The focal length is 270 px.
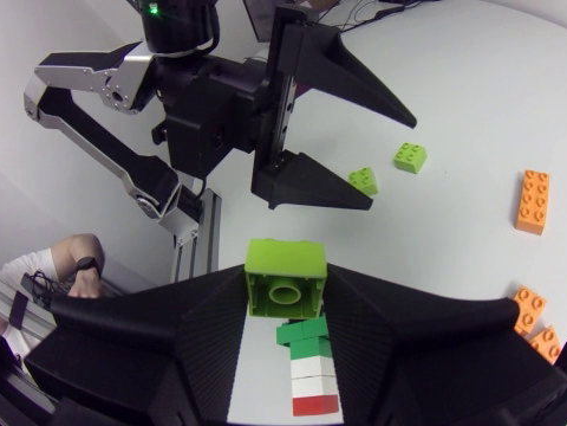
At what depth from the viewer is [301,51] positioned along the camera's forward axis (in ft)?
0.435

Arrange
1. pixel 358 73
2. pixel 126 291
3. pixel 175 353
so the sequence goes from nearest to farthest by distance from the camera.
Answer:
pixel 175 353 → pixel 358 73 → pixel 126 291

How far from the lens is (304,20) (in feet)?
0.415

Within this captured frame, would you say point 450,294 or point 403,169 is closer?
point 450,294

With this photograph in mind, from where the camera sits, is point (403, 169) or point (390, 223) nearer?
point (390, 223)

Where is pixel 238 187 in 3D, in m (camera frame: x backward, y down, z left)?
(-0.530, -0.050, 0.091)

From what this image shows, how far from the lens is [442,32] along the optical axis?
432 millimetres

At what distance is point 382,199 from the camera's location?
0.315 meters

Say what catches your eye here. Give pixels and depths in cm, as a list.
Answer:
- lime brick (286, 278): 10.9 cm

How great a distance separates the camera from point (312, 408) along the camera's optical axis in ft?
0.622

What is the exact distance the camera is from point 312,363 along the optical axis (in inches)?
8.58

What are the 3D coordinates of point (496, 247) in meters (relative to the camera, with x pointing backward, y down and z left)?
(-0.197, 0.037, -0.203)

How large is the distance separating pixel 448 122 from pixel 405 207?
0.494 ft

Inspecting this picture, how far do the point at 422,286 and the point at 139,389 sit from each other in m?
0.256

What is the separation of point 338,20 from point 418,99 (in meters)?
0.778

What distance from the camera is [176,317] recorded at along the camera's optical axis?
4.6 centimetres

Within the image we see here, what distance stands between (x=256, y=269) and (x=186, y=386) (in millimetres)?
61

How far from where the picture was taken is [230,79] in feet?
0.554
